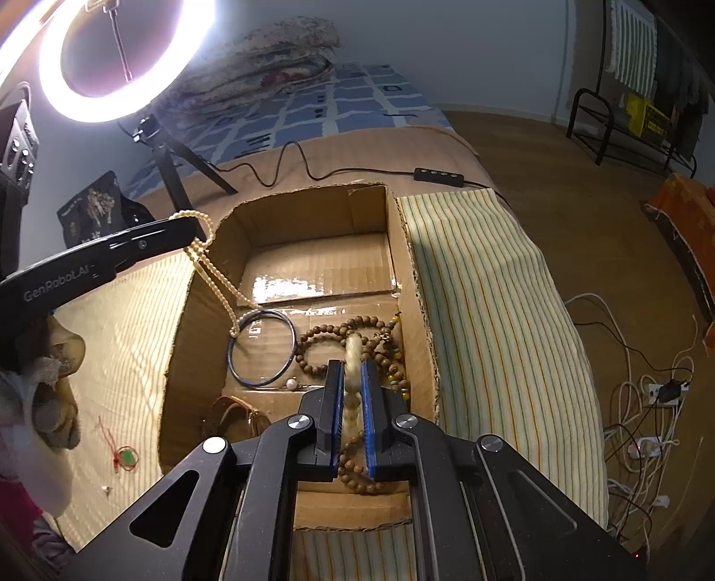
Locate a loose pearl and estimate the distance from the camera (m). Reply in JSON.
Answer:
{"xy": [292, 383], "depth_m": 0.205}

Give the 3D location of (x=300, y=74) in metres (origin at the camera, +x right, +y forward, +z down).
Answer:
(-0.192, 0.767, -0.829)

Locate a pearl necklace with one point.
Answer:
(215, 273)

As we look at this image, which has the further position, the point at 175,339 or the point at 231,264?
the point at 231,264

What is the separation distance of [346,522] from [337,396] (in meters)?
0.08

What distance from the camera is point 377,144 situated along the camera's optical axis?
41.9cm

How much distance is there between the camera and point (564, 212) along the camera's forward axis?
0.74 meters

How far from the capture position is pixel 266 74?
29.35 inches

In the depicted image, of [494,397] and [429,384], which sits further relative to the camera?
[494,397]

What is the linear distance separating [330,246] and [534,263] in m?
0.22

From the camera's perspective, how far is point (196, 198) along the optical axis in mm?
423

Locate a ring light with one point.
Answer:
(125, 58)

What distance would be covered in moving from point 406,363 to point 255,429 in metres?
0.12

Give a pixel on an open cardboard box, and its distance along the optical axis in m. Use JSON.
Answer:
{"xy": [414, 286], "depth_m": 0.178}

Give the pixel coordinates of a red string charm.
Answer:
(125, 458)

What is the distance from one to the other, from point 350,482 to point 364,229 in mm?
231

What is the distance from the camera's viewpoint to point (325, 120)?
557mm

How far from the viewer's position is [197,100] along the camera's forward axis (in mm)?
756

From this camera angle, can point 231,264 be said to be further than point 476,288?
Yes

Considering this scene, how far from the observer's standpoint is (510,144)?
1023mm

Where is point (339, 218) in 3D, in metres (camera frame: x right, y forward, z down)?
(-0.012, 0.269, -0.079)

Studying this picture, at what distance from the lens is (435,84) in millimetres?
1152

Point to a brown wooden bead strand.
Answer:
[340, 333]
